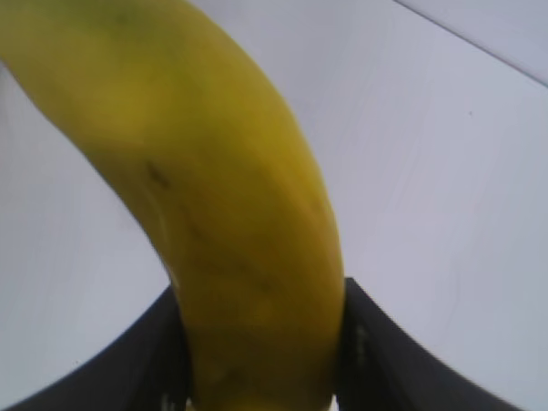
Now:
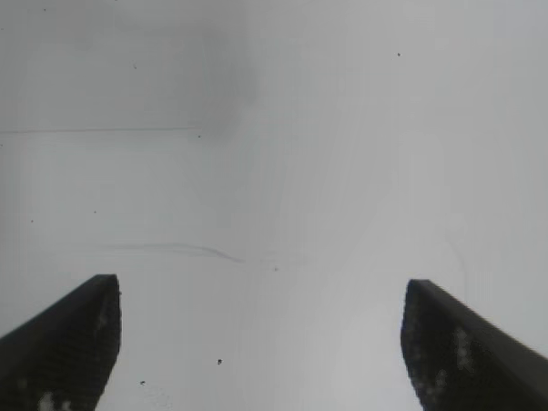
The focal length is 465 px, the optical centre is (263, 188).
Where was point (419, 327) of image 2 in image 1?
on the gripper
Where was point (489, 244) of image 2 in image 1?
[480, 286]
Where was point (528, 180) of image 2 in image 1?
[523, 251]
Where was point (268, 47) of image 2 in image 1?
[388, 76]
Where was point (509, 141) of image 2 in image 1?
[521, 218]
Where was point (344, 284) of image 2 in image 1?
[370, 273]
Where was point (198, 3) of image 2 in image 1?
[352, 21]
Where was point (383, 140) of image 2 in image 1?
[439, 180]
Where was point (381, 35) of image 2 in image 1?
[467, 105]
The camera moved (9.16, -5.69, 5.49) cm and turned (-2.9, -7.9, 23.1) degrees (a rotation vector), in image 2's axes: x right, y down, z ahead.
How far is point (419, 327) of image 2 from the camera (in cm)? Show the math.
In image 1: it moves with the camera, so can't triangulate
Depth ~ 11.2 cm
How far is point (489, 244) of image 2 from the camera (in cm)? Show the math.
In image 1: (480, 286)
Lens distortion: small
Corrected for the turn = (480, 286) rotated by (2.9, 7.9, -23.1) degrees = (580, 156)
Parallax in x = 580 - 489 = 91 px
Pixels from centre = 580 - 263 = 317 px
Depth = (focal length * move right - pixels from centre * move ahead) / parallax = (465 * 9.16 - 317 * 5.49) / 91 = (4259.4 - 1740.33) / 91 = 2519.07 / 91 = 27.7 cm
